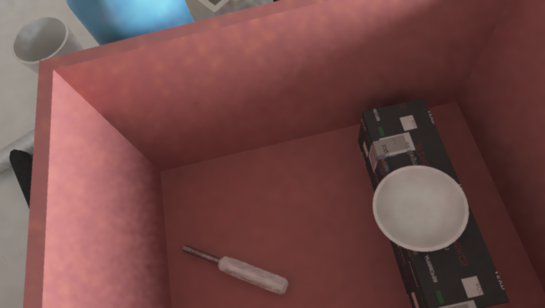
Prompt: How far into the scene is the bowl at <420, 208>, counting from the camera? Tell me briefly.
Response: About 374 mm.

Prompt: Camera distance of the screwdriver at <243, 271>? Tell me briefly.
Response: Approximately 432 mm.

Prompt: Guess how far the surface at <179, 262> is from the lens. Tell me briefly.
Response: About 462 mm from the camera.

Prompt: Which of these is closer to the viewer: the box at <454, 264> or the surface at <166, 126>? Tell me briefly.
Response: That's the box at <454, 264>.

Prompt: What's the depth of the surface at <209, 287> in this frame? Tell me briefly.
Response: I'd say 446 mm.

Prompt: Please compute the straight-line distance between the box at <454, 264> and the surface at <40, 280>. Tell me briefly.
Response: roughly 319 mm

